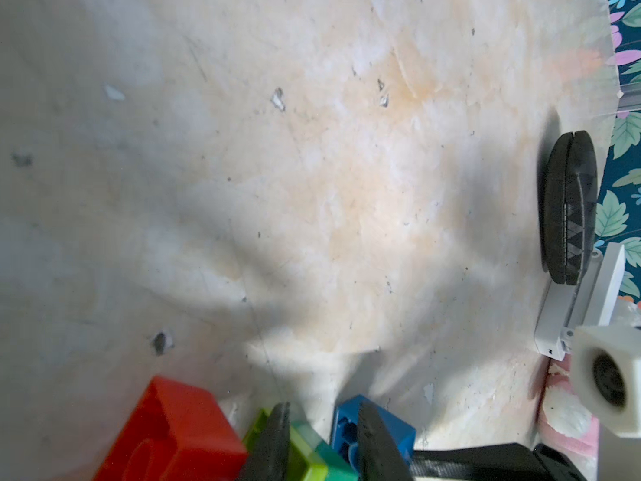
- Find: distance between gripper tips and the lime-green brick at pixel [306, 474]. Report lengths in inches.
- 1.2 inches
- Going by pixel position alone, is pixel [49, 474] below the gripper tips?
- yes
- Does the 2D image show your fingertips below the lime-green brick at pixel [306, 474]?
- no
